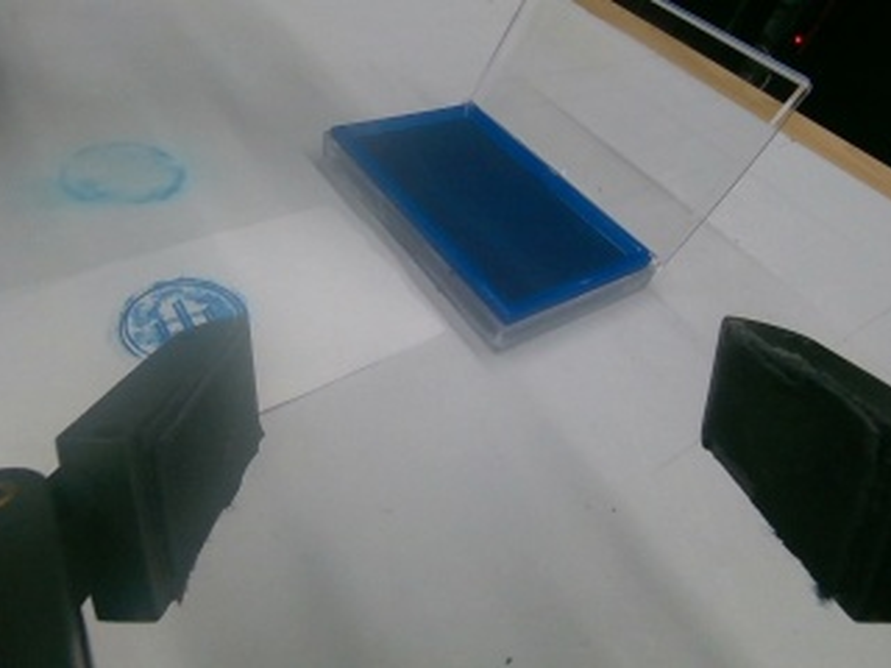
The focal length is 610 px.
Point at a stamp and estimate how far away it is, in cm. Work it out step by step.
Pixel: (176, 304)
Opposite edges: (118, 333), (223, 288)
Apparent size = sqrt((223 - 118)**2 + (333 - 288)**2) = 114 px
True size ~ 3.8 cm
Distance from the camera = focal length * true size / apparent size = 610 * 3.8 / 114 = 20.3 cm
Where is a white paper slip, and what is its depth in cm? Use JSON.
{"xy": [29, 349], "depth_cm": 19.0}
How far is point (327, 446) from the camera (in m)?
0.185
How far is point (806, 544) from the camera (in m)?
0.077
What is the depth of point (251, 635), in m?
0.147
